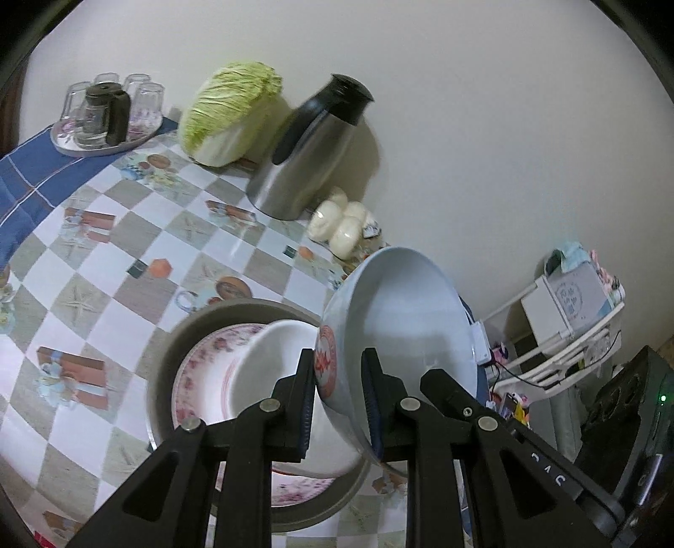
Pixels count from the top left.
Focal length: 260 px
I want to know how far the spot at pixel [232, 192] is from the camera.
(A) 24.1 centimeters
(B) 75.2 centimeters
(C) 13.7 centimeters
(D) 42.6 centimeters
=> (D)
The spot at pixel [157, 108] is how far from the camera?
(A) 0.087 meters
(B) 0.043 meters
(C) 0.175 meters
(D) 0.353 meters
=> (D)
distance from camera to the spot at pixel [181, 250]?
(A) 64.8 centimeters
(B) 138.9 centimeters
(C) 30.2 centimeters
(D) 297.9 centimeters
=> (C)
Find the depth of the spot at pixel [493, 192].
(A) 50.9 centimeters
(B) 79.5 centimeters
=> (A)
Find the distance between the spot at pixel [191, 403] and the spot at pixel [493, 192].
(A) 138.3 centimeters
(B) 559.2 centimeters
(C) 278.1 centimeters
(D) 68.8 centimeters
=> (D)
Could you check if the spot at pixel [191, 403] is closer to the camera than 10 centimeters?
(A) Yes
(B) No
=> (B)
